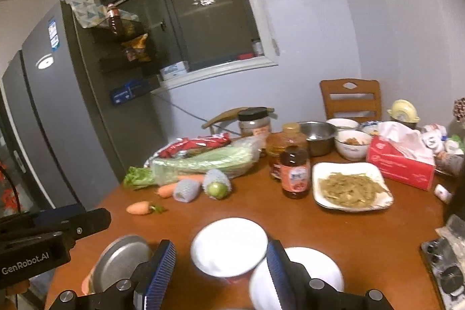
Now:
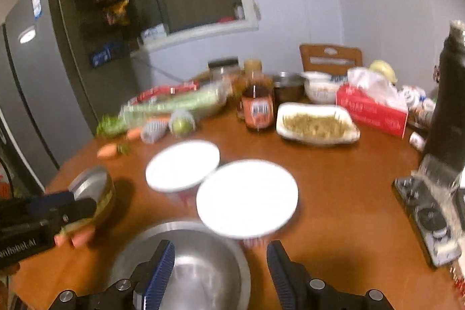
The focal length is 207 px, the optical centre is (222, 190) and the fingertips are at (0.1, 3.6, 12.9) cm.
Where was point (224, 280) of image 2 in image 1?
out of view
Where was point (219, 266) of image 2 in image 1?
out of view
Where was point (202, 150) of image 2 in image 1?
[246, 230]
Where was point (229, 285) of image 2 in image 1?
out of view
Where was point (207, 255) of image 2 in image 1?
out of view
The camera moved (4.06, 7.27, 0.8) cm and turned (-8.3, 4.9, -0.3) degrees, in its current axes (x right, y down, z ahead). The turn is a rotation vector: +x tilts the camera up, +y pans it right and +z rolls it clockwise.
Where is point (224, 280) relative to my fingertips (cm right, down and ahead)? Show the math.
Same point in image 1: out of view, so can't triangulate
Depth ~ 19.5 cm
Right of the camera ~ 0.1 cm
Down from the camera ~ 9.0 cm
Offset = (right, down, depth) - fingertips = (0.1, 9.0, 19.5) - (0.1, 3.6, 12.9) = (0.0, 5.4, 6.6) cm
If I closed now, would that point be between the fingertips? no
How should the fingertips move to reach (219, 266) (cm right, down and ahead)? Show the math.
Same point in image 1: out of view, so can't triangulate
Depth ~ 20.1 cm
Right of the camera ~ -0.3 cm
Down from the camera ~ 7.7 cm
Offset = (right, down, depth) - fingertips = (-0.3, 7.7, 20.1) - (0.1, 3.6, 12.9) = (-0.4, 4.1, 7.2) cm
If I closed now, would that point be between the fingertips? no
